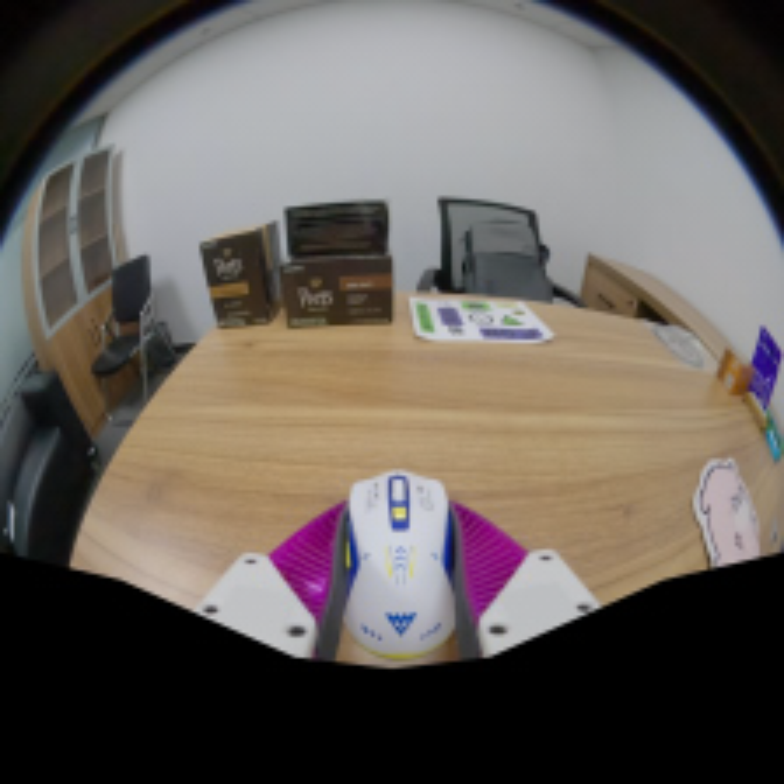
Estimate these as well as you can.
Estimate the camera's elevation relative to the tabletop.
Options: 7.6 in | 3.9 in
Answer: 7.6 in
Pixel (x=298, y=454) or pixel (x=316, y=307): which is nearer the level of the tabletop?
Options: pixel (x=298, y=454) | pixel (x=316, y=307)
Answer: pixel (x=298, y=454)
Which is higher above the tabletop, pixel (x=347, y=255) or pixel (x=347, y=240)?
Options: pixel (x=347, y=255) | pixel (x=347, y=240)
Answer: pixel (x=347, y=240)
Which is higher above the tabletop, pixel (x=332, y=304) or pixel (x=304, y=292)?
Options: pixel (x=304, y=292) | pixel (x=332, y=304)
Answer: pixel (x=304, y=292)
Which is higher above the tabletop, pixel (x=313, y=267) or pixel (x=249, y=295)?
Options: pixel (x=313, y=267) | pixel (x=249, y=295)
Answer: pixel (x=313, y=267)
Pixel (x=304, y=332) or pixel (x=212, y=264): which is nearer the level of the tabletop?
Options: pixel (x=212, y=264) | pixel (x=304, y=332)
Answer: pixel (x=304, y=332)
